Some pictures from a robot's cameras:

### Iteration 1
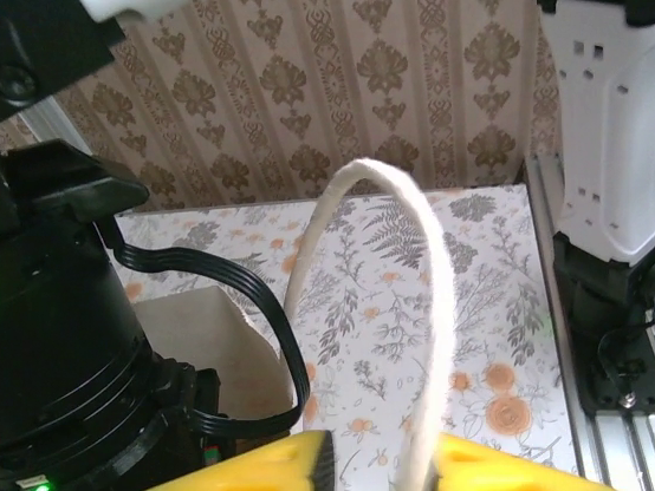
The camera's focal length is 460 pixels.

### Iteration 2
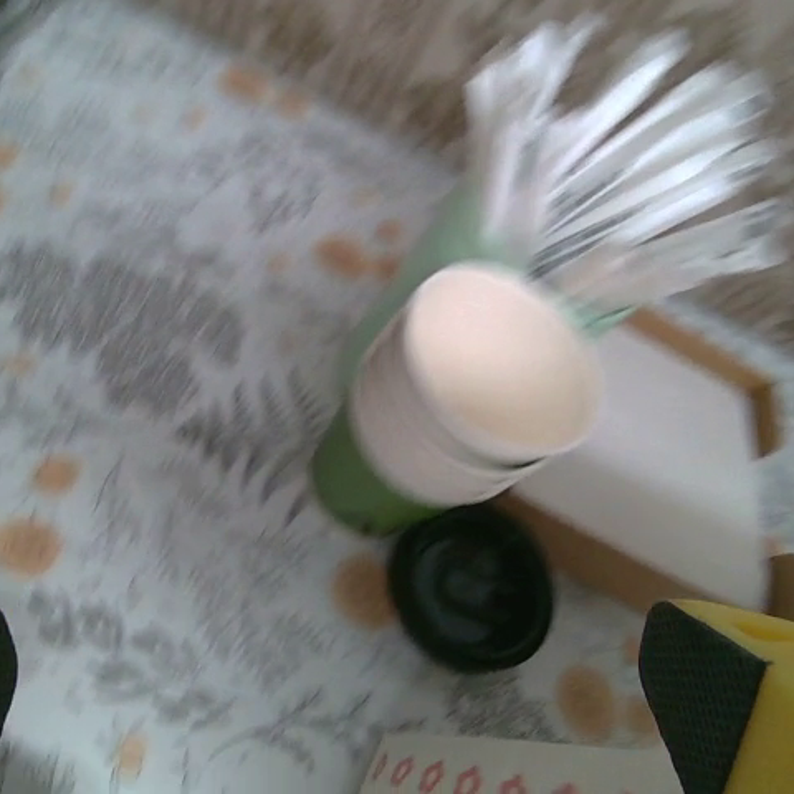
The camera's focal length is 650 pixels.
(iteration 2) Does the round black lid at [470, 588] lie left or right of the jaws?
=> Compared with the jaws, the round black lid at [470, 588] is off to the right.
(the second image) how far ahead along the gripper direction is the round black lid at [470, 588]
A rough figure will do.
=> The along-axis distance from the fingertips to the round black lid at [470, 588] works out to 207 mm.
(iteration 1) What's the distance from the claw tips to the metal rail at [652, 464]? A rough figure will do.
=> The gap from the gripper tips to the metal rail at [652, 464] is around 374 mm.
